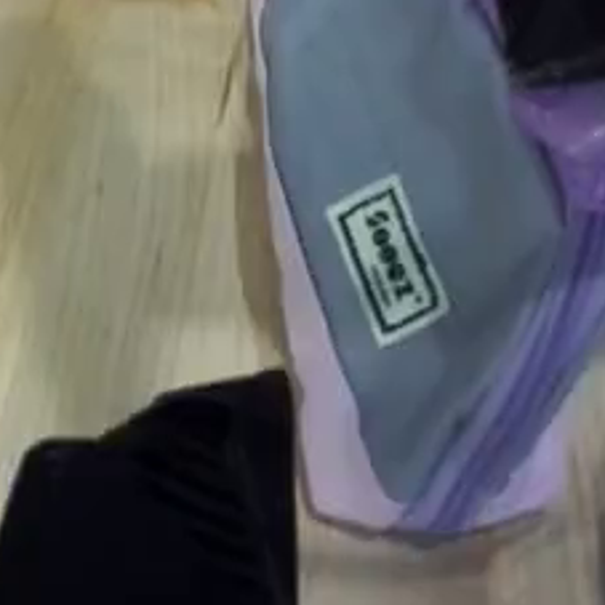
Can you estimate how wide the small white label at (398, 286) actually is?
1.9 centimeters
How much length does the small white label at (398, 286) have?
4.0 centimeters
